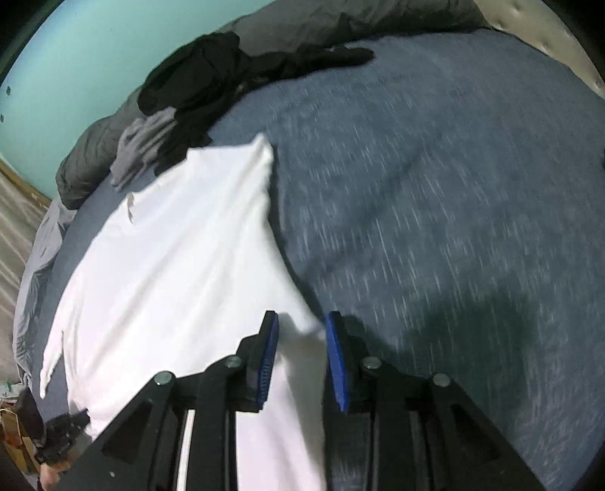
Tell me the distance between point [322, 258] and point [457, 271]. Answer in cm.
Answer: 8.7 cm
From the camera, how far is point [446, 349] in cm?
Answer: 10.2 cm
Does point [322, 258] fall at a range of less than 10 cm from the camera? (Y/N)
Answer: N
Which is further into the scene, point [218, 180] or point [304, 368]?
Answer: point [218, 180]
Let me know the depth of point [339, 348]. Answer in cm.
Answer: 9.0 cm
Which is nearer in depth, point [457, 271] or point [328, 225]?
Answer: point [457, 271]
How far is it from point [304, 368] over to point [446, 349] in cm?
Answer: 8.0 cm
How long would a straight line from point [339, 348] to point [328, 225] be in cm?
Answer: 9.6 cm
